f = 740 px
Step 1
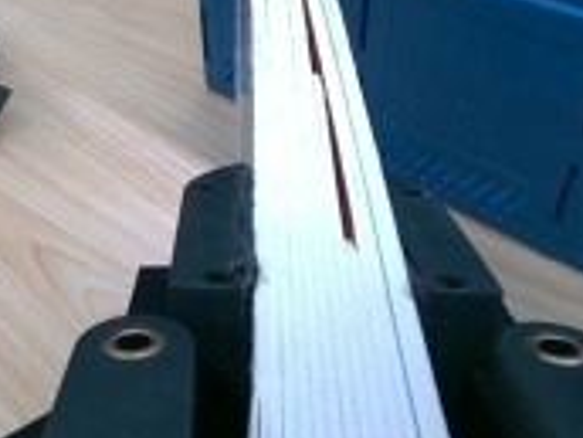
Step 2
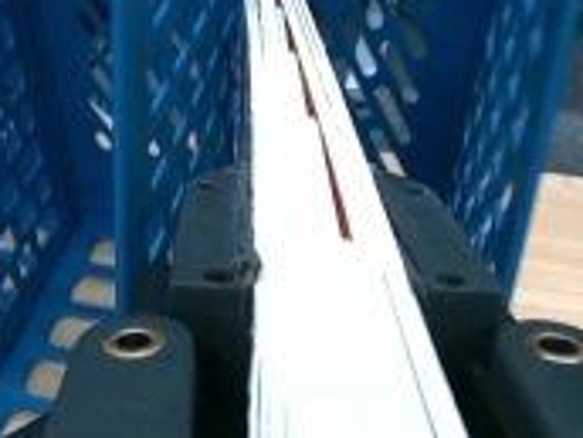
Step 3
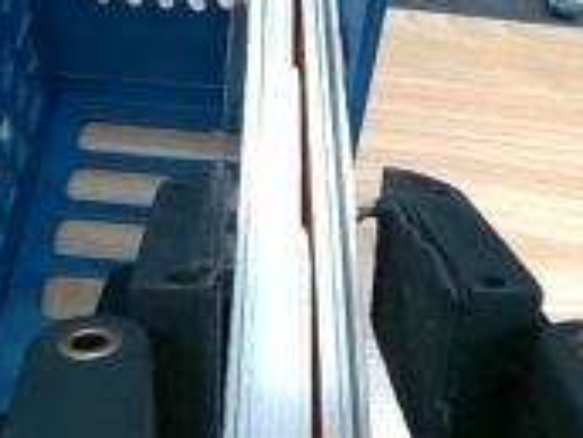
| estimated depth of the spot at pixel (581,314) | 10 inches. |
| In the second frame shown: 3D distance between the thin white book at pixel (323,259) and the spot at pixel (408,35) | 7 inches. |
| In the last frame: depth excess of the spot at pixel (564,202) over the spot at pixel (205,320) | 8 inches. |
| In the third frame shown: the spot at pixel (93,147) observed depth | 11 inches. |
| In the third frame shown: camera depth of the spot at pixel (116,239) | 10 inches. |
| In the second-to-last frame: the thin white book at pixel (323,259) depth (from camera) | 3 inches. |
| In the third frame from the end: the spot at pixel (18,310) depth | 10 inches. |
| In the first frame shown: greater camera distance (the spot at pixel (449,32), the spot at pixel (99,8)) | The spot at pixel (99,8). |
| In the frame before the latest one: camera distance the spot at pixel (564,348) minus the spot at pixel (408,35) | -7 inches. |
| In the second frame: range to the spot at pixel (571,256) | 14 inches. |
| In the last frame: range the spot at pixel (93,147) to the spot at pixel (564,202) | 7 inches. |
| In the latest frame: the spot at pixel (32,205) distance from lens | 10 inches. |
